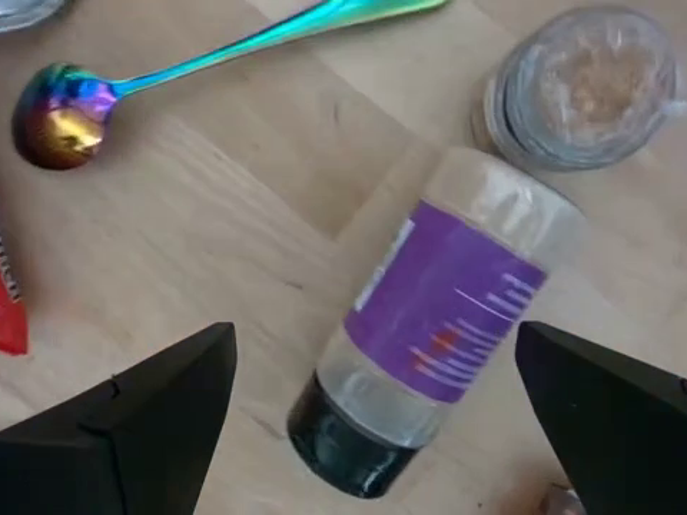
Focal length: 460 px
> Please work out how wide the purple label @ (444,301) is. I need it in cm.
4.1 cm
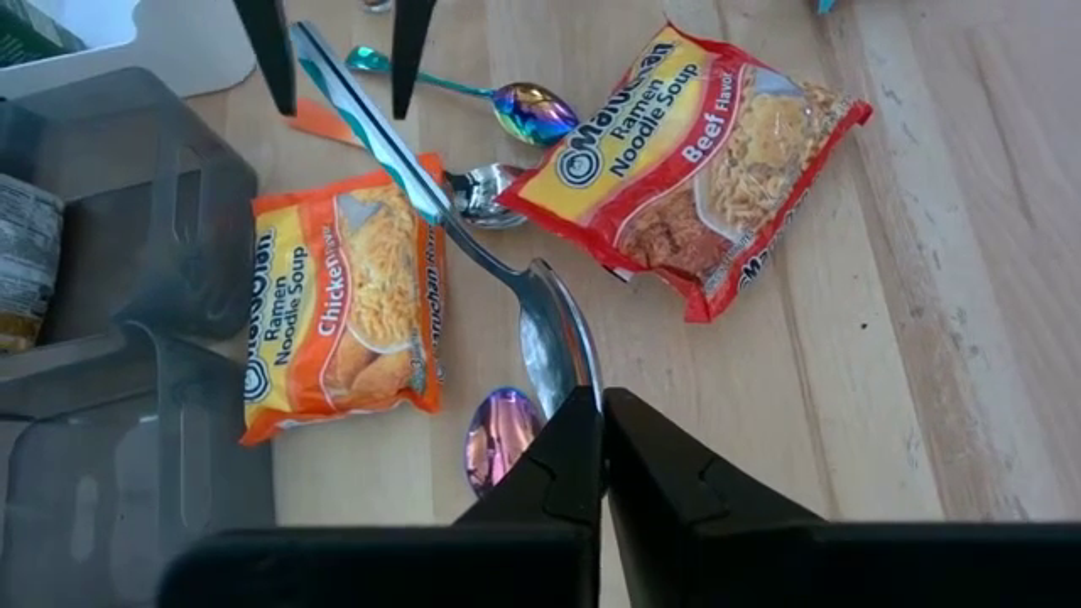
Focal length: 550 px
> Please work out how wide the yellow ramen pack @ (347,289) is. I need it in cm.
10.3 cm
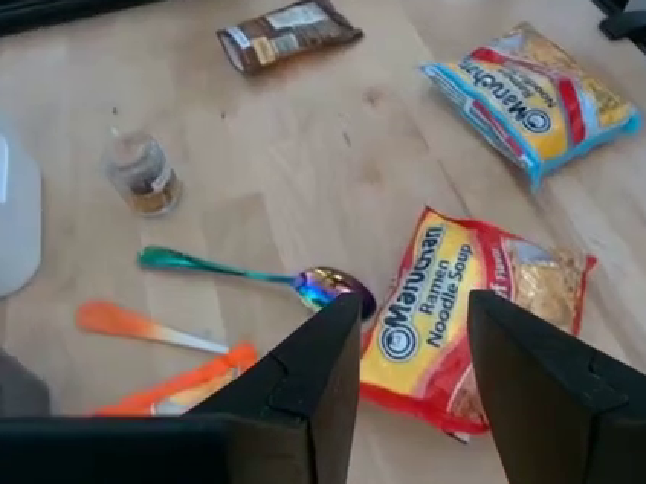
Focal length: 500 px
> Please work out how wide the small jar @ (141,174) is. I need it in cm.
4.1 cm
